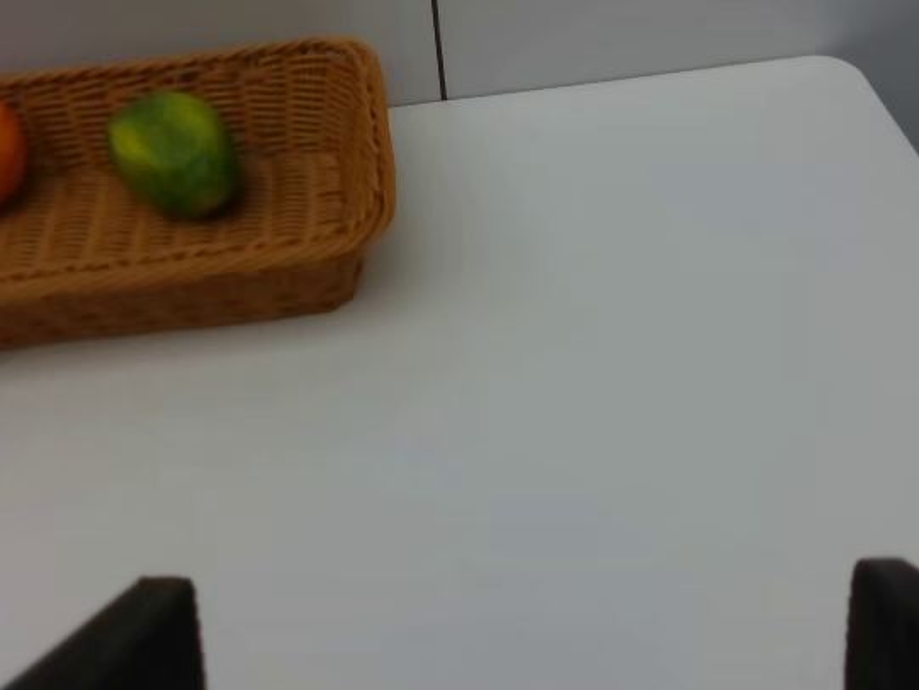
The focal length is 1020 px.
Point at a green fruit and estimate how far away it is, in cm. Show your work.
Pixel: (170, 153)
Opposite edges: (128, 188), (224, 124)
Size in pixels = √((224 − 128)² + (188 − 124)²) = 115 px
Actual size ≈ 6.3 cm
Distance = focal length × actual size / size in pixels = 1020 × 6.3 / 115 = 55.9 cm
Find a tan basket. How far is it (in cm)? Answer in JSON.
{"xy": [167, 286], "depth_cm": 48.0}
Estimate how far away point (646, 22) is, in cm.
64.1
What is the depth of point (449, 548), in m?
0.43
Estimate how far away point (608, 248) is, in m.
0.56
